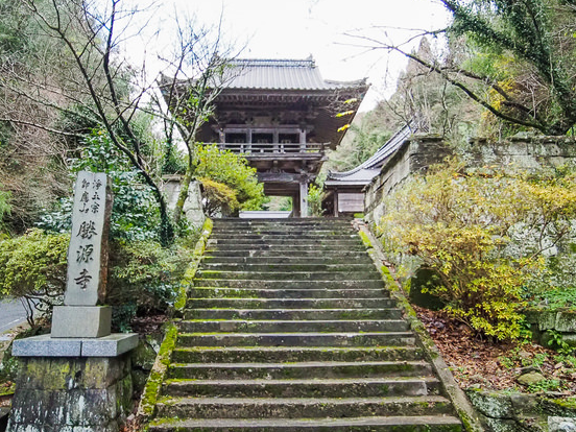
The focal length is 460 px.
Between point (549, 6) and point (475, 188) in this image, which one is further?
point (549, 6)

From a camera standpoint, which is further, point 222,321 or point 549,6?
point 549,6

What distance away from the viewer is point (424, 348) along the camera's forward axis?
535cm

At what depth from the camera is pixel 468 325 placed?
5692 millimetres

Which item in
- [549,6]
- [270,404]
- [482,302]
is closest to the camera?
[270,404]

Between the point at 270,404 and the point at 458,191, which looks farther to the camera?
the point at 458,191

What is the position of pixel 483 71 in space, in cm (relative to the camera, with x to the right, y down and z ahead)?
(453, -340, 1108)

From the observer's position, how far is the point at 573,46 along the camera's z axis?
8.29m

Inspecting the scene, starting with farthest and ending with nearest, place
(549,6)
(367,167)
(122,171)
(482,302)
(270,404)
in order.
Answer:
(367,167) → (549,6) → (122,171) → (482,302) → (270,404)

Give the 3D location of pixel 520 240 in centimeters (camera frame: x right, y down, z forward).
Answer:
(286, 29, 599)

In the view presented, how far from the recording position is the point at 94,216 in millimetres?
4424

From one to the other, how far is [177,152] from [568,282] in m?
7.85

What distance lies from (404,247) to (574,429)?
127 inches

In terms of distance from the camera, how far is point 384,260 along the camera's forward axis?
7662 millimetres

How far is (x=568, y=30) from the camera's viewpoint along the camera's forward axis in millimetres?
7455

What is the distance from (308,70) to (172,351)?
685 inches

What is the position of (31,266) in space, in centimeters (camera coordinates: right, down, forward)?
(-270, 52, 473)

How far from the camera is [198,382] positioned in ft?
15.5

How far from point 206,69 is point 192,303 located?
153 inches

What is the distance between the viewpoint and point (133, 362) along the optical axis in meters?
4.93

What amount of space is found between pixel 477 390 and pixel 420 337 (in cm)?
104

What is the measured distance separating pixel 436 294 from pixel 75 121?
21.2 ft

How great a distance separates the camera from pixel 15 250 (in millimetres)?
4912
